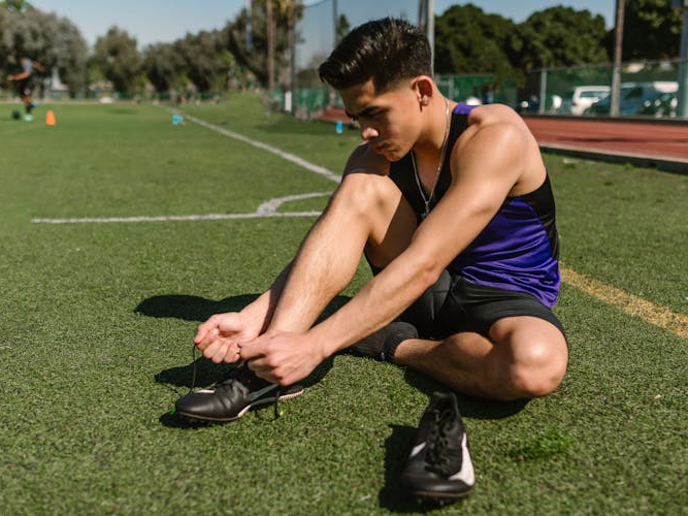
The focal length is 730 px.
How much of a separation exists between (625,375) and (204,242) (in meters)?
3.38

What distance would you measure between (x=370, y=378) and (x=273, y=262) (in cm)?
204

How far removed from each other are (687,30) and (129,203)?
662 inches

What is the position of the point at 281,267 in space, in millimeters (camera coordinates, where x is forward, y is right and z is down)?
(4634, -400, 62)

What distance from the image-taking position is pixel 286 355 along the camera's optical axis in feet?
7.43

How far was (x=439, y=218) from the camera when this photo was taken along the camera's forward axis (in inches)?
94.3

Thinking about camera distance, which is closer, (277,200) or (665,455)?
(665,455)

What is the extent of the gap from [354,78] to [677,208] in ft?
16.8

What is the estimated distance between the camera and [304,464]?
2176mm

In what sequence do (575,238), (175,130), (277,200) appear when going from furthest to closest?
(175,130) > (277,200) > (575,238)

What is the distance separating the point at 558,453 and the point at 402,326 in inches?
38.9

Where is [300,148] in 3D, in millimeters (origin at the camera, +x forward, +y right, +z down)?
(13979, -832, -2112)

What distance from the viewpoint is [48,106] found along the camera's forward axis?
50400 millimetres

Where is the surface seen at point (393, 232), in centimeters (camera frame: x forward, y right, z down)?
(294, 20, -10)

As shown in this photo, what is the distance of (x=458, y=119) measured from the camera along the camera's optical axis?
2.76 metres

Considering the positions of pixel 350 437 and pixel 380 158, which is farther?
pixel 380 158

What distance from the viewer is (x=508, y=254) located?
2.82m

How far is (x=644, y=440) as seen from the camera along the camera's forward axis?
7.51ft

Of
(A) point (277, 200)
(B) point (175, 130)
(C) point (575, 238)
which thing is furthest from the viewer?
(B) point (175, 130)

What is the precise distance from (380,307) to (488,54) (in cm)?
6874

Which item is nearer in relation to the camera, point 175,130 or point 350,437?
point 350,437

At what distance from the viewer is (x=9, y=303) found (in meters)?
3.82

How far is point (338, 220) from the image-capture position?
280 cm
